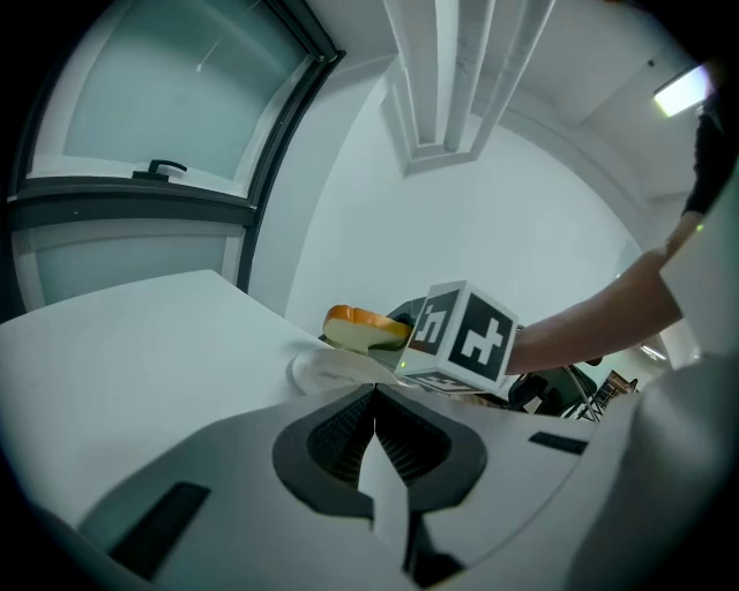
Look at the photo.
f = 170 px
<question>distance from the plate at (323, 372) to the bread at (363, 328)?</question>
<answer>0.108 m</answer>
<question>Please verify whether the lens is less than 1 m from the spot at (307, 200). (Y/N)</question>
<answer>Y</answer>
<question>Compared to the bread at (363, 328), how much farther from the lens is the plate at (323, 372)?</question>
<answer>0.038 m</answer>
<question>please estimate depth for the spot at (441, 271)</question>
<answer>1.419 m</answer>
<question>Where along the depth axis is the spot at (311, 313), counting from the camera?</question>
<answer>0.965 m</answer>
<question>The spot at (388, 158) and the spot at (375, 291): which of them is farther from the lens?</question>
<answer>The spot at (375, 291)</answer>
<question>Estimate the real-world distance between the spot at (311, 313) and the spot at (388, 158).</question>
<answer>1.069 m</answer>
